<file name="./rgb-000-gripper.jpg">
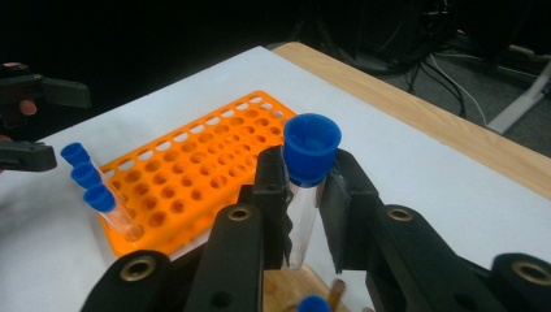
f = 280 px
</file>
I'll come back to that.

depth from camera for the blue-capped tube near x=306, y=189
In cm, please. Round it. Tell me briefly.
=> 8 cm from the camera.
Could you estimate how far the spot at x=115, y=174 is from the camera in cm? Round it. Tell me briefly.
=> About 30 cm from the camera.
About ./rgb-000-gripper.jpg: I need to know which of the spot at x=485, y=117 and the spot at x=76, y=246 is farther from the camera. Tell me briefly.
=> It's the spot at x=485, y=117.
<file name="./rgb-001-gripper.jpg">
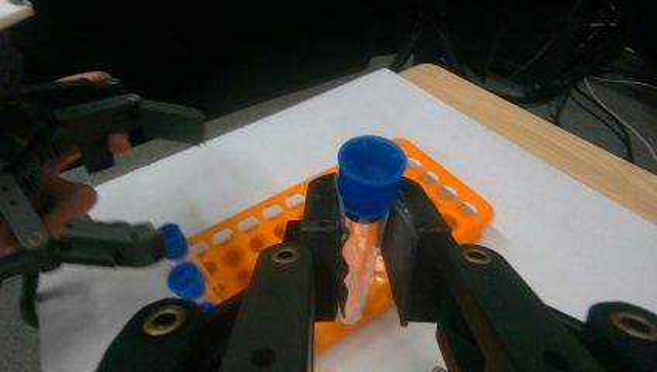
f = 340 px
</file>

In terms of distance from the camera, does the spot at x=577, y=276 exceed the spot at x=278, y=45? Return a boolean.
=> False
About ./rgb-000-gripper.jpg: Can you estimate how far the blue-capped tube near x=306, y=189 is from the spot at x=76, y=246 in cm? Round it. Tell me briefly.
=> It comes to 33 cm.
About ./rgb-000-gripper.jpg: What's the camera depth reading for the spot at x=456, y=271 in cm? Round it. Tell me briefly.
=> 5 cm or so.
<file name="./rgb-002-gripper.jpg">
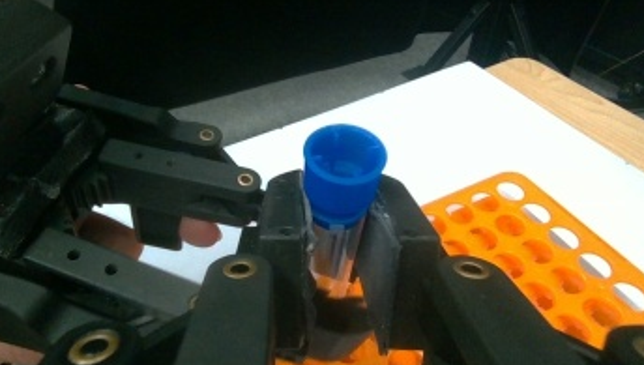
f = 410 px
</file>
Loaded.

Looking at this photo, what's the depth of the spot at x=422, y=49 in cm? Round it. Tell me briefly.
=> That's 152 cm.
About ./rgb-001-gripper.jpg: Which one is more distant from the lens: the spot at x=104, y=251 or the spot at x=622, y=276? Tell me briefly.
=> The spot at x=622, y=276 sits farther back.
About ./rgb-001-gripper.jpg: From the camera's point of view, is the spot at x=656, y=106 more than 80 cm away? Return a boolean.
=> True
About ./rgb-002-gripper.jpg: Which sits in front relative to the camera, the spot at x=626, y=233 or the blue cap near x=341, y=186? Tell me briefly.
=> the blue cap near x=341, y=186
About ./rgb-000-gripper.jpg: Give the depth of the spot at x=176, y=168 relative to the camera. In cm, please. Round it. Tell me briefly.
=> That's 31 cm.
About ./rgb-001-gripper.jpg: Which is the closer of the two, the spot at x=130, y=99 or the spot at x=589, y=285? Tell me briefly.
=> The spot at x=130, y=99 is nearer the lens.
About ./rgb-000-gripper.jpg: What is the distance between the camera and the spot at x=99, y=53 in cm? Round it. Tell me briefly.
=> Roughly 97 cm.
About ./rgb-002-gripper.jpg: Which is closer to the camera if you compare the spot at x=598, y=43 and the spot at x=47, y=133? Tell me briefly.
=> Closer: the spot at x=47, y=133
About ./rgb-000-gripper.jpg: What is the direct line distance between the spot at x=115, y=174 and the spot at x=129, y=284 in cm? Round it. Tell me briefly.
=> I get 29 cm.
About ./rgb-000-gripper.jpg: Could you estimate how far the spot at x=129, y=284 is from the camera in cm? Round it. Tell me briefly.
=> Close to 5 cm.
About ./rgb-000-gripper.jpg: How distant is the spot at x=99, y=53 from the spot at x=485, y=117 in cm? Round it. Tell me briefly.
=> I get 167 cm.
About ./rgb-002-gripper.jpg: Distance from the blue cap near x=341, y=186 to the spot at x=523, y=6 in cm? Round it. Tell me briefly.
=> roughly 153 cm
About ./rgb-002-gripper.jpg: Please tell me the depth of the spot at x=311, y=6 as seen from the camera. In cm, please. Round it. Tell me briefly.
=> About 114 cm from the camera.
